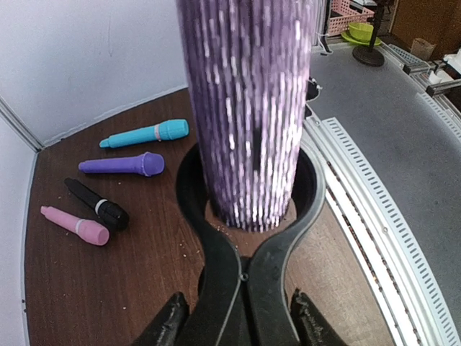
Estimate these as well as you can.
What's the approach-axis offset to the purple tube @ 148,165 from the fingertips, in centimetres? 37.2cm
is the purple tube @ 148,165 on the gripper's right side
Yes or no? No
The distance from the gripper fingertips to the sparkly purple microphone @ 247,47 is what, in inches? 3.7in
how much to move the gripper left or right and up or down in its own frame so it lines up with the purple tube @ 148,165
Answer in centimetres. Left 18.4cm, down 7.8cm
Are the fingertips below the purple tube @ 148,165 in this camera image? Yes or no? Yes
